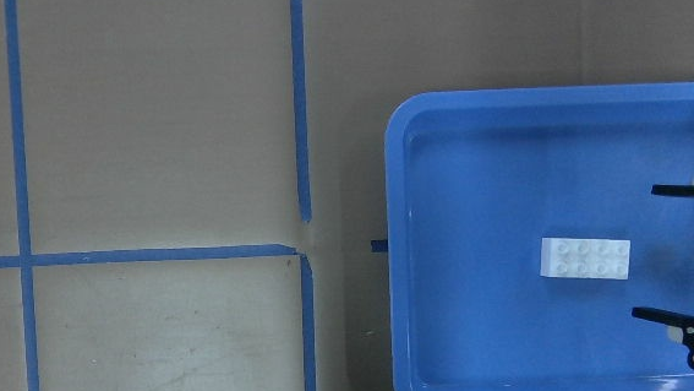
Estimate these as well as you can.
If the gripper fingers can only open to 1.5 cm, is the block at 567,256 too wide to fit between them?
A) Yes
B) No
A) Yes
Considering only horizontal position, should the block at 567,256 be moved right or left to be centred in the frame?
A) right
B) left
B) left
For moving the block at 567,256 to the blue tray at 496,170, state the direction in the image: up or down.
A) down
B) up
B) up
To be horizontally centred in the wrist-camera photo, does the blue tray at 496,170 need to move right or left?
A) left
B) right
A) left
